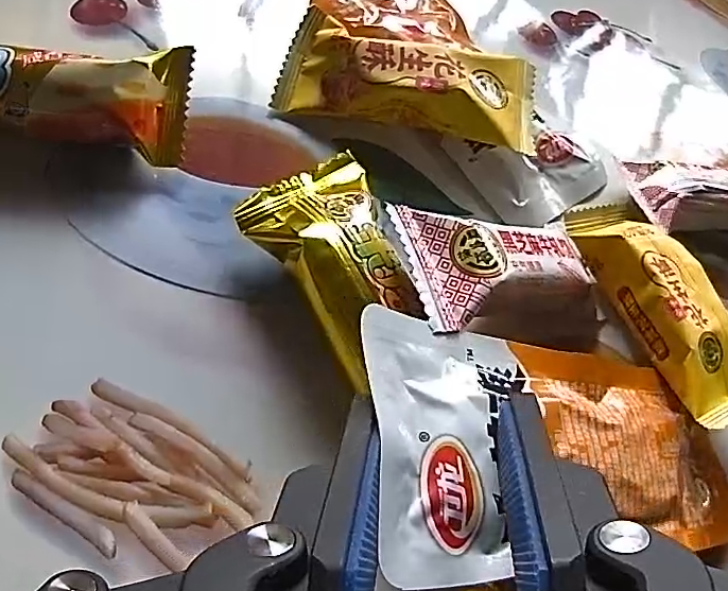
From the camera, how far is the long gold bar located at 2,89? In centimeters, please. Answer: 15.3 cm
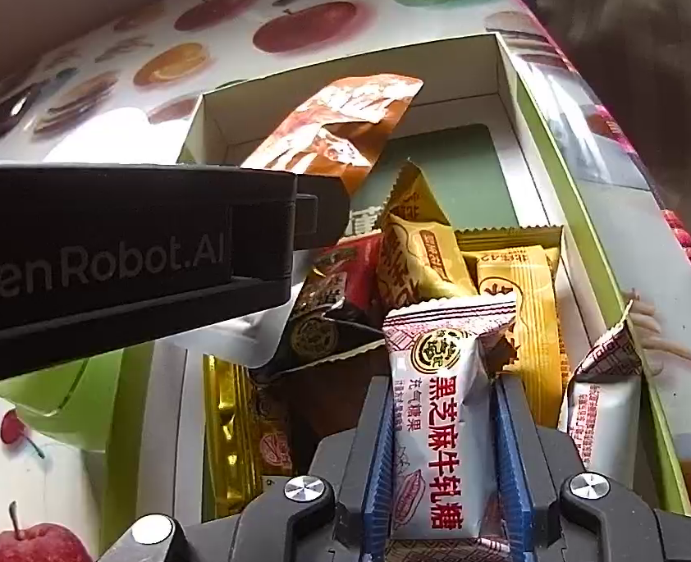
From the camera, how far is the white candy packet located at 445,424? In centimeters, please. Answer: 10.5 cm
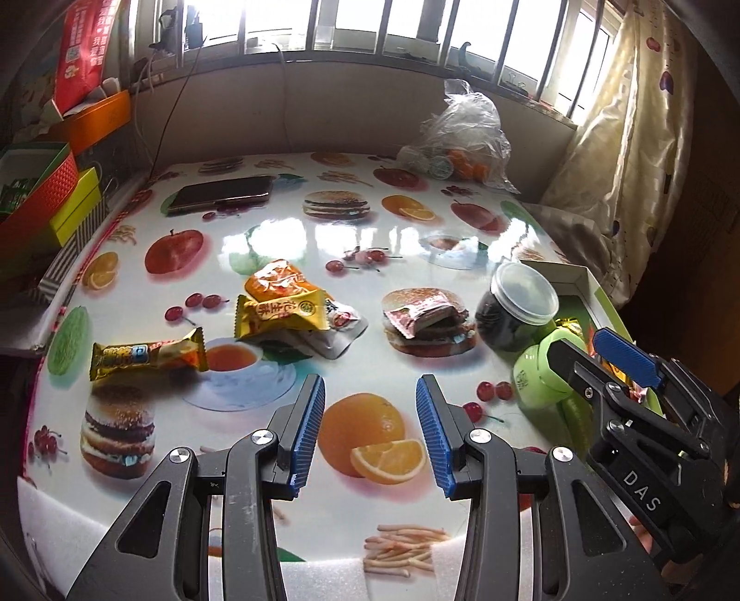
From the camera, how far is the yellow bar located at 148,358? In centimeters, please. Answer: 17.9 cm
